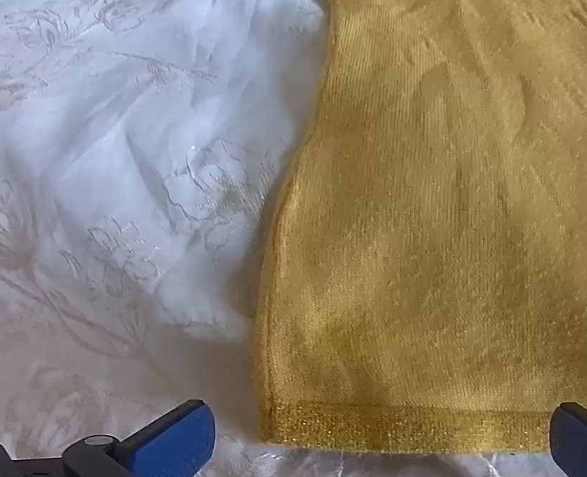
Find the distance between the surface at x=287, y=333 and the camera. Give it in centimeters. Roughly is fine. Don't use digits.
Nineteen centimetres.
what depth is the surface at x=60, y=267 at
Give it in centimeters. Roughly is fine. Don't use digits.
Twenty-one centimetres.
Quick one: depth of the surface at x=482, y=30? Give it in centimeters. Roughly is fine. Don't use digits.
Twenty-seven centimetres.
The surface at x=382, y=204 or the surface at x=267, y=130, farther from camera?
The surface at x=267, y=130.
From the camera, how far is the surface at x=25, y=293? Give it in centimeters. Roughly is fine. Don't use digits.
Twenty-one centimetres.
